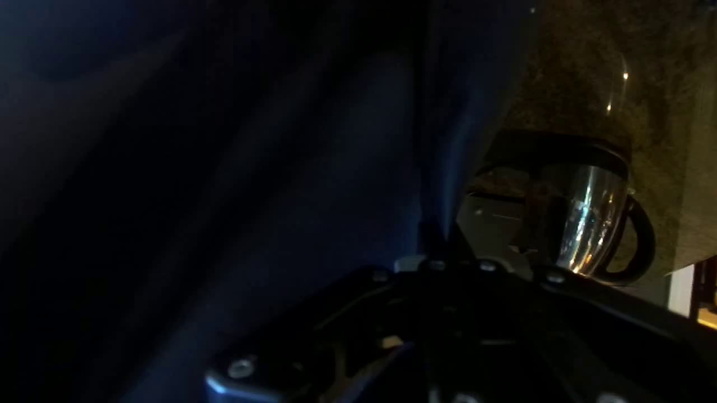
From the camera's point of view, is the point at (x=546, y=87) or the point at (x=578, y=24) farther away? The point at (x=546, y=87), by depth.
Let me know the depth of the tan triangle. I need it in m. I can't find the tan triangle in this picture.
what is distance between the point at (x=682, y=280) and the kettle @ (x=585, y=219)
I need it in m. It's about 0.915 metres.
Tell me whether the point at (x=550, y=28) is closer to the camera than the point at (x=596, y=378). Answer yes or no. no
